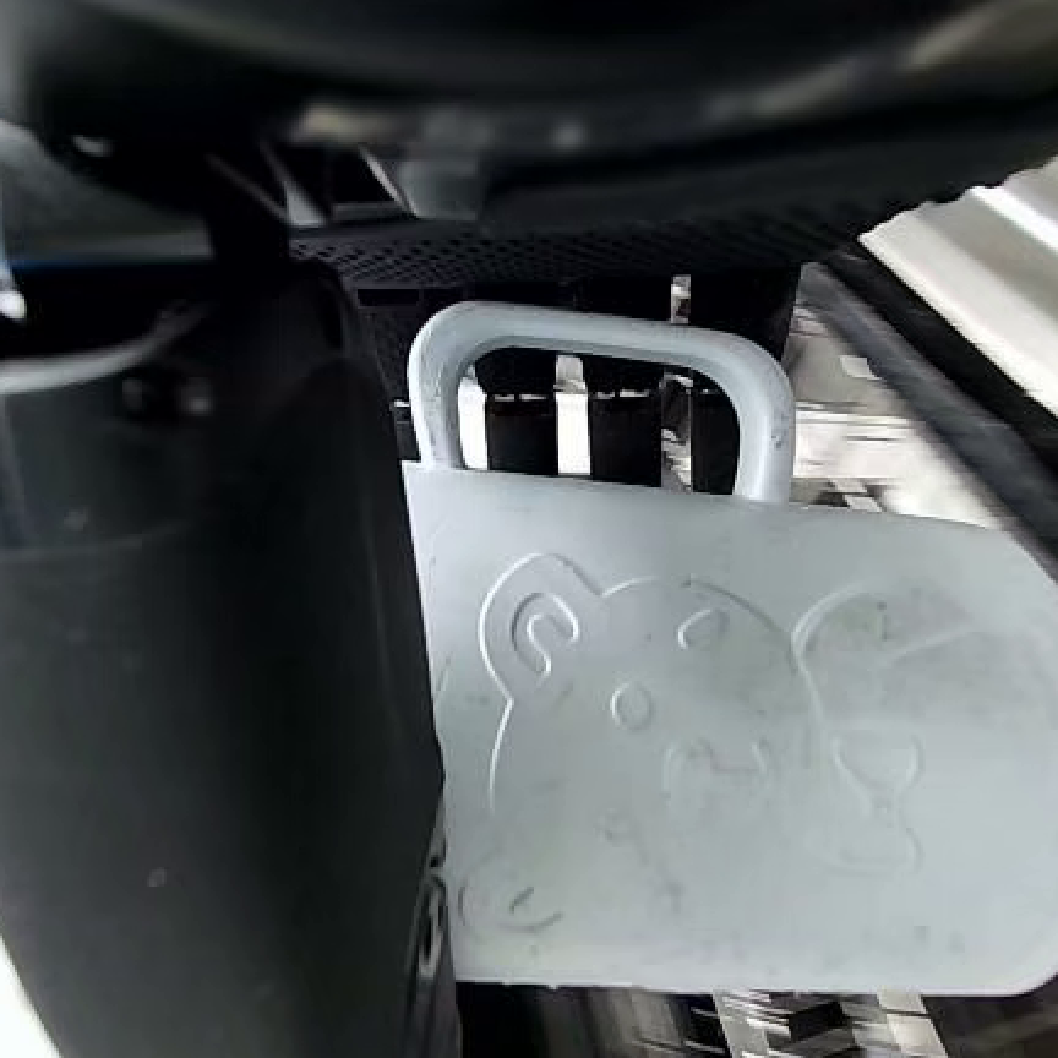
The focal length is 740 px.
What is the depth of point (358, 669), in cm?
5.7
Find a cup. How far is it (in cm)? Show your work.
Pixel: (753, 755)
Edge pixels: (757, 991), (763, 349)
Span in the image = √((763 - 757)² + (991 - 349)²) = 642 px
Real span ≈ 8.4 cm
Distance = focal length × real span / span in the image = 740 × 8.4 / 642 = 9.7 cm
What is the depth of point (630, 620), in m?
0.09
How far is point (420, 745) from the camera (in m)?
0.07
